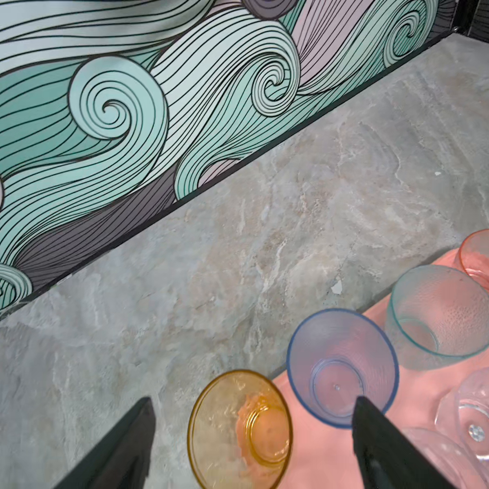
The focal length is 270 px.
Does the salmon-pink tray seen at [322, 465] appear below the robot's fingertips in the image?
Yes.
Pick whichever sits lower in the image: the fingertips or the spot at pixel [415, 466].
The spot at pixel [415, 466] is lower in the image.
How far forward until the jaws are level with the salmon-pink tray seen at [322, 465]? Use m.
0.105 m in the pointing direction.
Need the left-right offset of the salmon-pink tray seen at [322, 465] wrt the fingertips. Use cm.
Close to 7.5 cm right.
